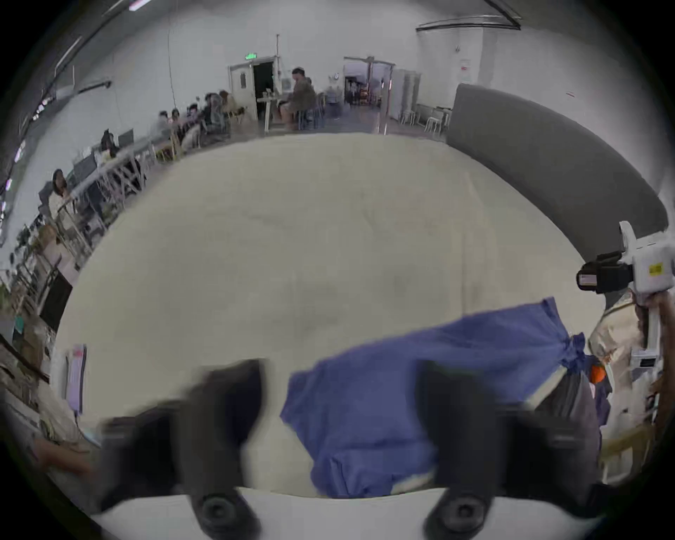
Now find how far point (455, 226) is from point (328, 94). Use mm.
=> about 6457 millimetres
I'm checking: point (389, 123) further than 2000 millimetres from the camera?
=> yep
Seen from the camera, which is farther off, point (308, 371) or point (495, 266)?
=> point (495, 266)
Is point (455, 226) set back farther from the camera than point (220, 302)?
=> yep
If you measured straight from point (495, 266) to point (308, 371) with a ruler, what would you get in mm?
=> about 432 millimetres
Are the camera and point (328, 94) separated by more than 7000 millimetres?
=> nope
